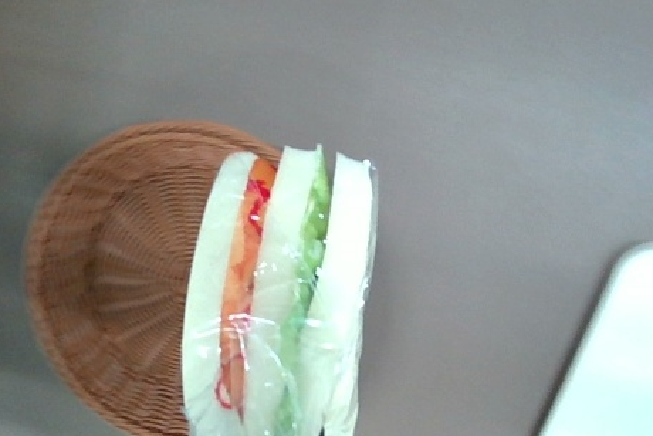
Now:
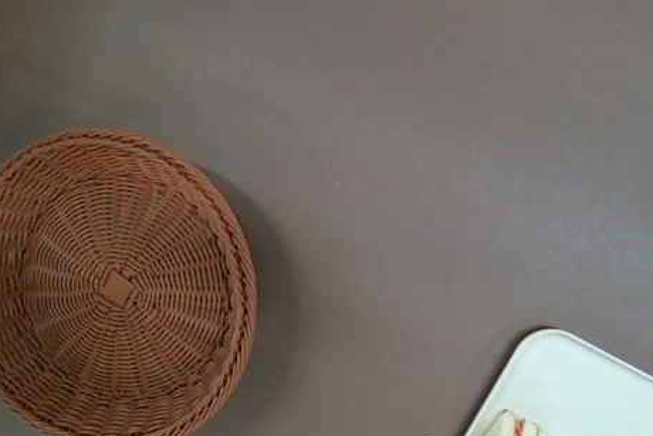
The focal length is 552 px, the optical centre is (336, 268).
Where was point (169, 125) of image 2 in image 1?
[221, 105]
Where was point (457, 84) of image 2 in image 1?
[525, 11]
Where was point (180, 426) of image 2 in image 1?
hidden
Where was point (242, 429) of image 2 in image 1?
hidden
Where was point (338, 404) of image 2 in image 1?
[442, 358]
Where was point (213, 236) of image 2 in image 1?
hidden
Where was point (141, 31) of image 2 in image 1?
[170, 6]
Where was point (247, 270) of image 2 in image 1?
hidden
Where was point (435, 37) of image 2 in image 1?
out of view
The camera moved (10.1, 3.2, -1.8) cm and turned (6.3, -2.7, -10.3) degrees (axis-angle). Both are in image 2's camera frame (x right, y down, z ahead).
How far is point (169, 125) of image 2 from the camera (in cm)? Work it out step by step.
Match in image 1: (221, 105)
Lens distortion: small
Without the rotation = (221, 105) rotated by (-6.3, 2.7, 10.3) degrees = (275, 155)
Shift in x = 275 - 169 = 106 px
Pixels from centre = 275 - 336 = -61 px
Depth = (focal length × move right - pixels from centre × move ahead) / shift = (552 × 10.1 - (-61) × (-1.8)) / 106 = (5575.2 - 109.8) / 106 = 5465.4 / 106 = 51.6 cm
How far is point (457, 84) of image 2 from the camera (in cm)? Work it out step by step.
Match in image 1: (525, 11)
Lens distortion: small
Without the rotation = (525, 11) rotated by (-6.3, 2.7, 10.3) degrees = (583, 116)
Shift in x = 583 - 457 = 126 px
Pixels from centre = 583 - 336 = 247 px
Depth = (focal length × move right - pixels from centre × move ahead) / shift = (552 × 10.1 - 247 × (-1.8)) / 126 = (5575.2 - (-444.6)) / 126 = 6019.8 / 126 = 47.8 cm
